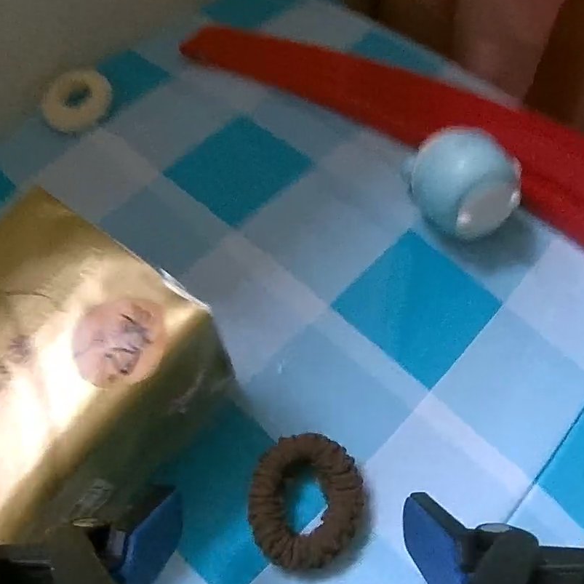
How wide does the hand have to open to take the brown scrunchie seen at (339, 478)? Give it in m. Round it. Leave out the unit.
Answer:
0.04
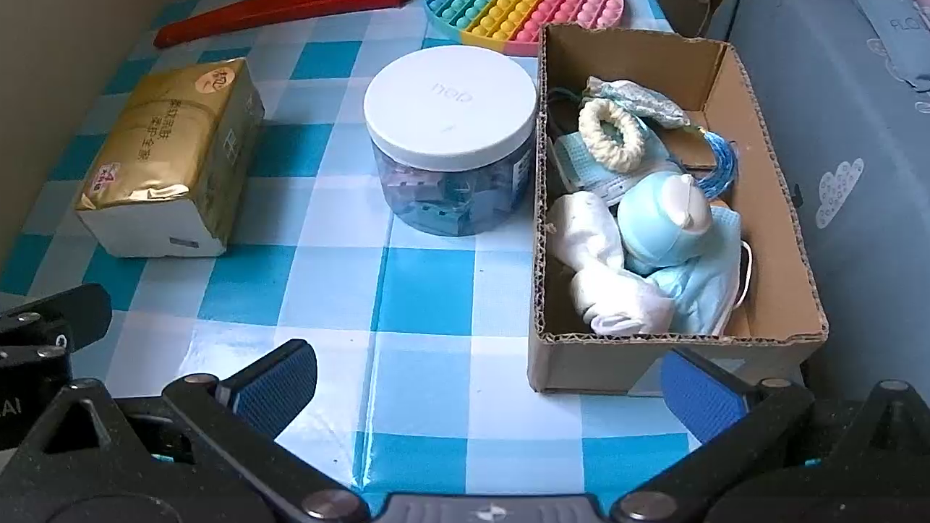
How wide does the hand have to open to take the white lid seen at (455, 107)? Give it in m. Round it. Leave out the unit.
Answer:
0.09
